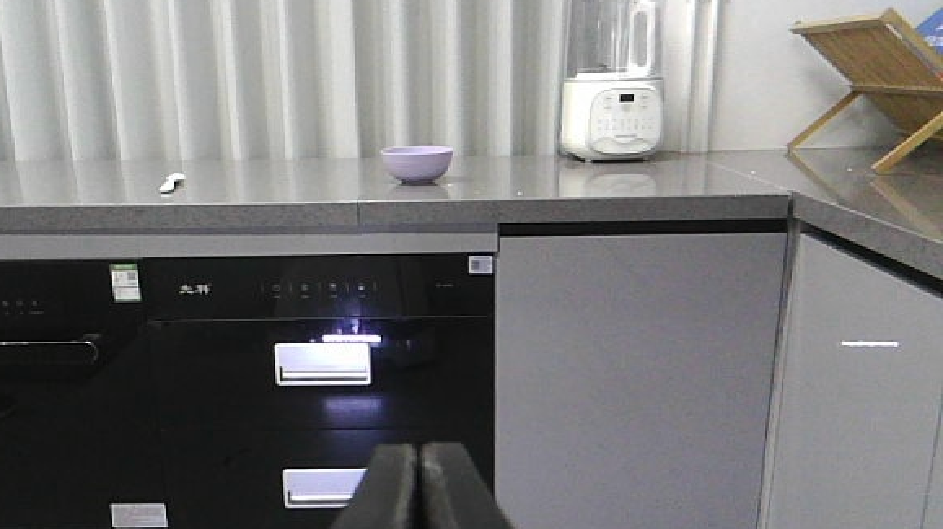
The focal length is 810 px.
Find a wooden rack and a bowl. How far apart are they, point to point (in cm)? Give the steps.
Wooden rack: at (878, 74), depth ~ 156.9 cm
Bowl: at (417, 165), depth ~ 139.9 cm
Offset across the image ~ 90.5 cm
Depth offset = 156.9 - 139.9 = 17.0 cm
Straight-line distance = sqrt(offset across the image**2 + depth offset**2) = sqrt(90.5**2 + 17.0**2) = 92.1 cm
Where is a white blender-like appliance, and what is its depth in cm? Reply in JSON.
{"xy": [613, 74], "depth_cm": 165.7}
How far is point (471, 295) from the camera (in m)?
1.323
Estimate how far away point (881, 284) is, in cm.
102.4
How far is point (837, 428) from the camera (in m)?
1.146
